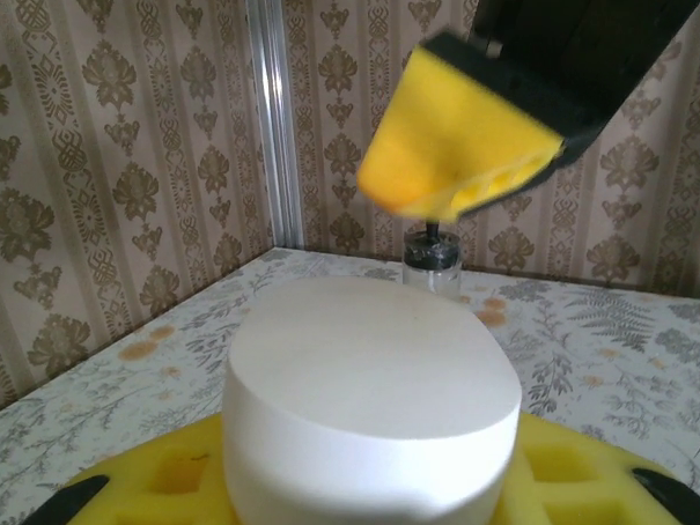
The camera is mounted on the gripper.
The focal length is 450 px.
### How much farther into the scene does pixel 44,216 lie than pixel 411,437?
42.1 centimeters

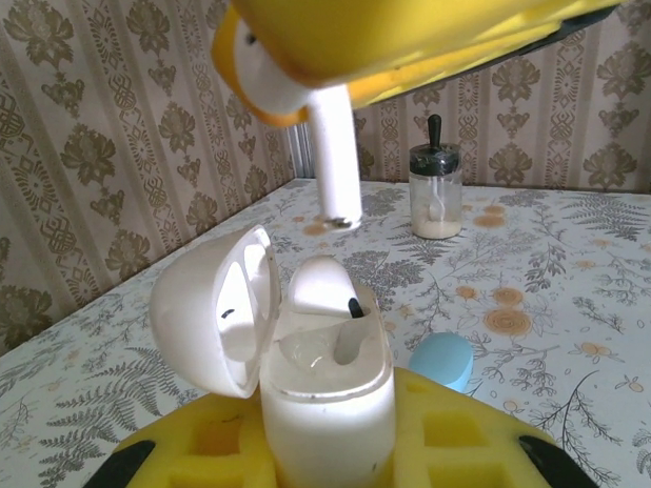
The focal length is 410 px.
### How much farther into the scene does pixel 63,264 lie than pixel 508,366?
16.0 centimeters

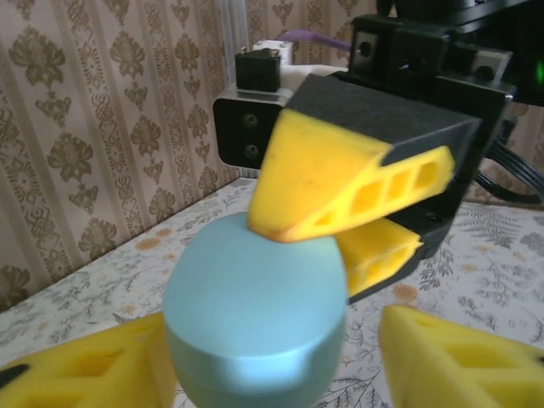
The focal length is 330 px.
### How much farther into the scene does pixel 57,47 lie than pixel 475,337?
37.9 centimeters

